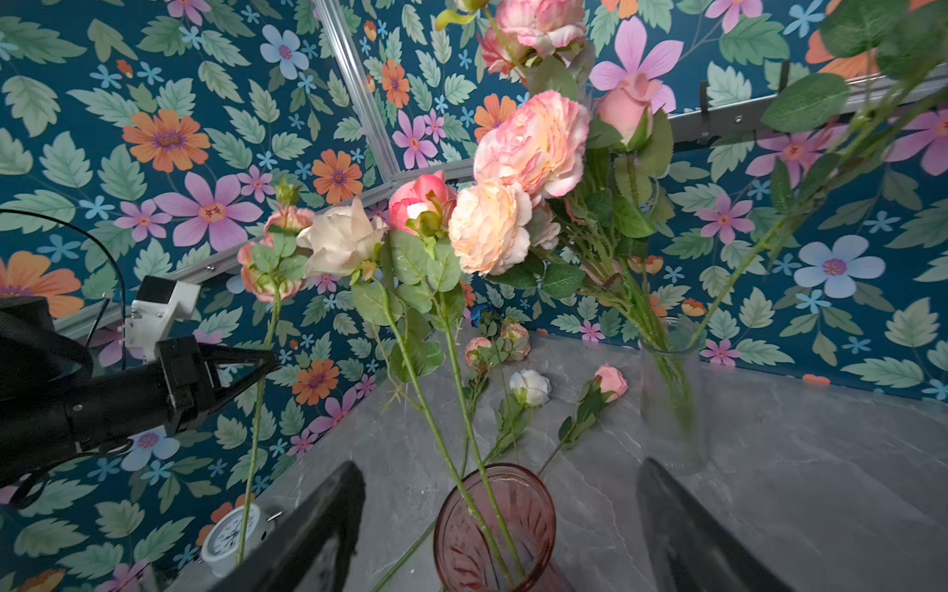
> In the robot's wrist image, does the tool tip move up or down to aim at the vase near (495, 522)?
down
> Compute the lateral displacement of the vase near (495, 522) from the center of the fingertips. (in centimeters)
right by 0.4
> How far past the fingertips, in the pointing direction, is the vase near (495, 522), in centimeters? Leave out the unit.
11.0
